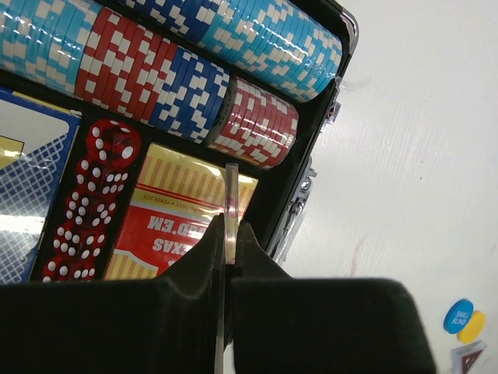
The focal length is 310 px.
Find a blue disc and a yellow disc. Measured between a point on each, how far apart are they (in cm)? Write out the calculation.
Blue disc: at (458, 315), depth ≈ 39.0 cm
Yellow disc: at (472, 328), depth ≈ 42.3 cm
Difference in the image plane ≈ 5.2 cm
Depth difference = 42.3 − 39.0 = 3.3 cm
Distance = √(difference in the image plane² + depth difference²) = √(5.2² + 3.3²) = 6.2 cm
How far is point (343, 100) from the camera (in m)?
0.224
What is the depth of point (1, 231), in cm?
13.5
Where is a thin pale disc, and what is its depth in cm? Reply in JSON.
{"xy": [232, 187], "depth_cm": 14.9}
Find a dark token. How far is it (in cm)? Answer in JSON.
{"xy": [467, 360], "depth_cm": 43.4}
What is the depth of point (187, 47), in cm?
14.9
